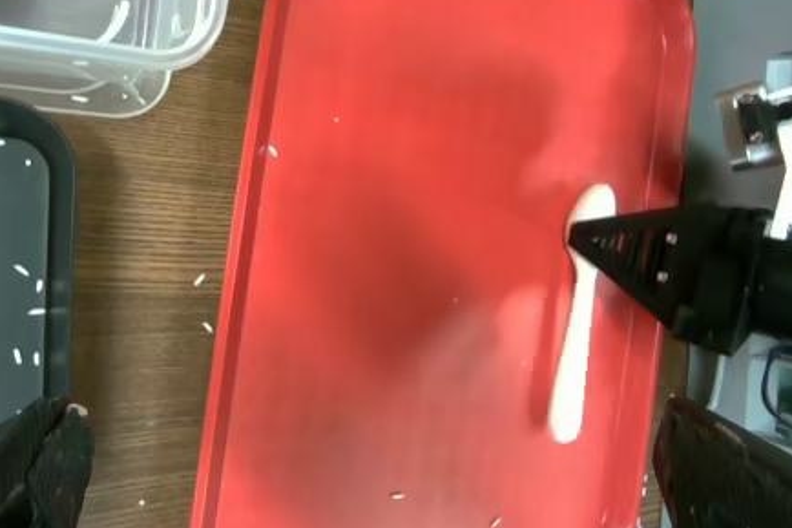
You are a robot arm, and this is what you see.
The left/right displacement of the red tray at [475, 72] relative to the tool tip is 5.8 centimeters to the right.
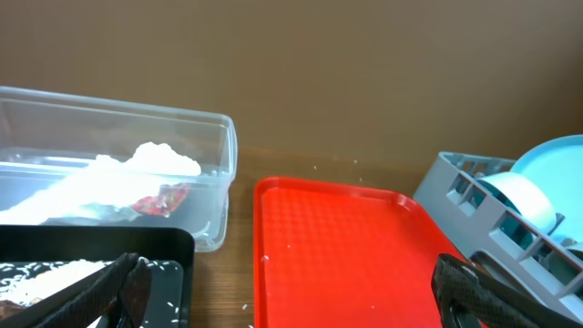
The left/right displacement of the red tray at [351, 241] relative to the tool tip is 8.4 centimeters to the right.
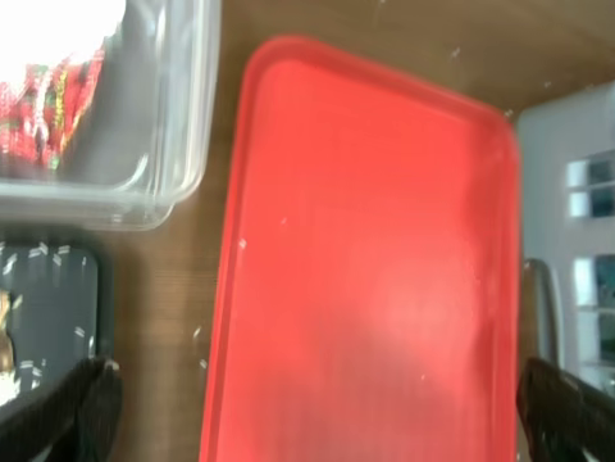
The left/right displacement of the red tray at [363, 372] relative to the tool tip is 3.6 centimeters to the right.
